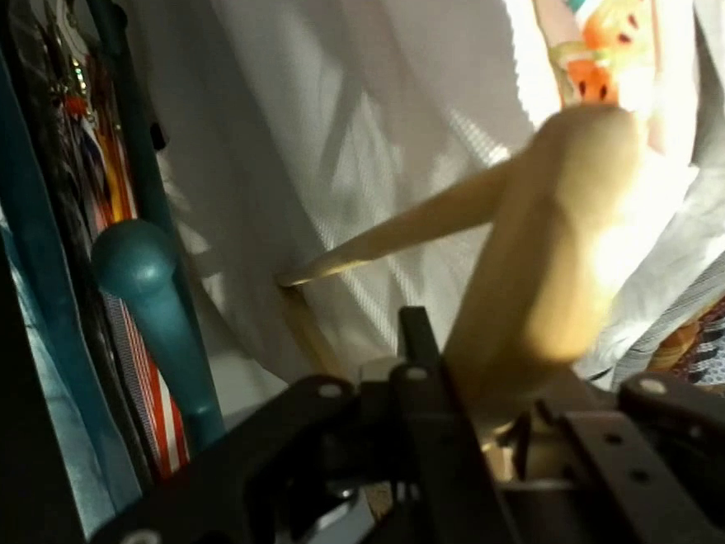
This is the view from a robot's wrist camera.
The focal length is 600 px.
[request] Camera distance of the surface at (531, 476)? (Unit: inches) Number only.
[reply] 4.6
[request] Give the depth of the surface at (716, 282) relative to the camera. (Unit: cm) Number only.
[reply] 30.2
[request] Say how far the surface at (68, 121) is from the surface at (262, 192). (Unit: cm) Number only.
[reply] 20.7
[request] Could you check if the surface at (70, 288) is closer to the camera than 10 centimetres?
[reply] no
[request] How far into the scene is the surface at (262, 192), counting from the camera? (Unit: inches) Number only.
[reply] 16.8
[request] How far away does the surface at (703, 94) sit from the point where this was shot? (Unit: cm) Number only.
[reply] 25.0
